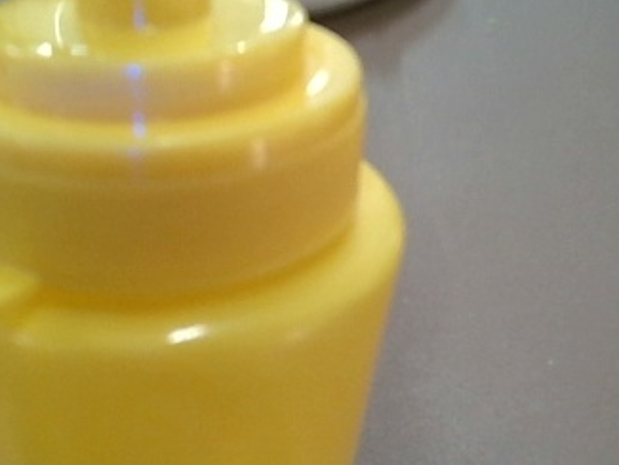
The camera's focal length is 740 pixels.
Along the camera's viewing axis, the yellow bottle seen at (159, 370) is 7cm out.
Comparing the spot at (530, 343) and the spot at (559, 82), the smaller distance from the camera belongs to the spot at (530, 343).
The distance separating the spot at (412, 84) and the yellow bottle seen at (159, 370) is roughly 30cm.
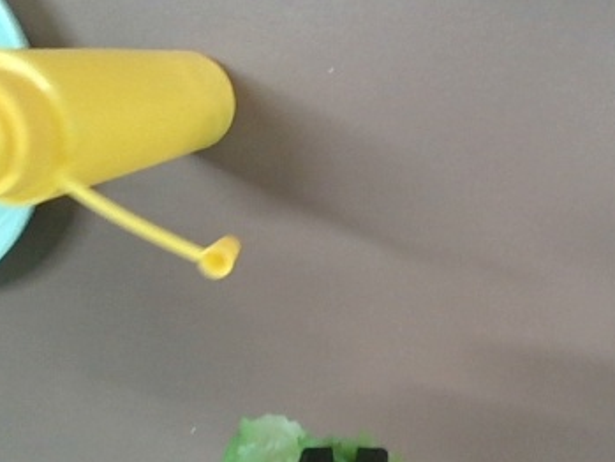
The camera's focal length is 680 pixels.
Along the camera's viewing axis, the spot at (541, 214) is 31cm out.
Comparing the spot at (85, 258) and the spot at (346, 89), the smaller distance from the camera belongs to the spot at (346, 89).
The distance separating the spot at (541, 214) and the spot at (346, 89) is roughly 11cm.
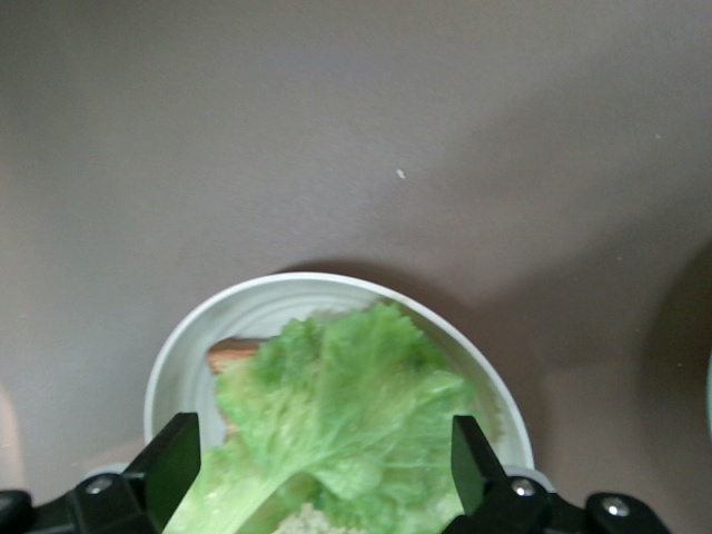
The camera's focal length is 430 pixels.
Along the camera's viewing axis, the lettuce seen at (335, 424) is 18cm out.
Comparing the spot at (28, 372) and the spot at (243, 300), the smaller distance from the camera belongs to the spot at (243, 300).
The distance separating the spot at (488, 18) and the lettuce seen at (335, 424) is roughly 18cm.
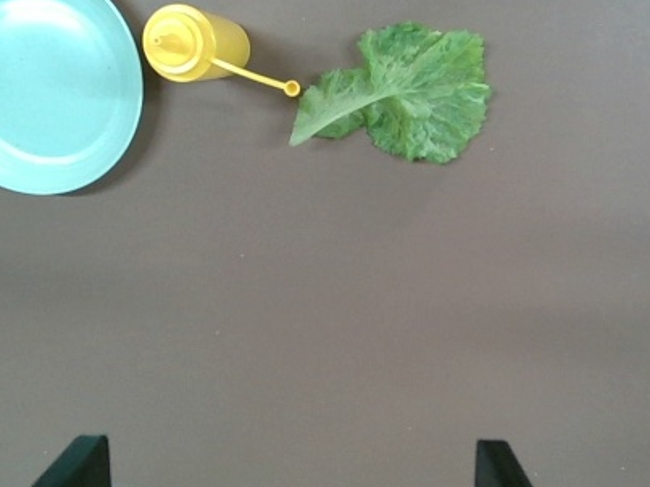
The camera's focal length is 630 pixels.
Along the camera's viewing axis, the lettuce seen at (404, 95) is 51cm out.
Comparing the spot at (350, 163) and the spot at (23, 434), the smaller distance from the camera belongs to the spot at (350, 163).
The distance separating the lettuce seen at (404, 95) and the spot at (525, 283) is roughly 21cm.
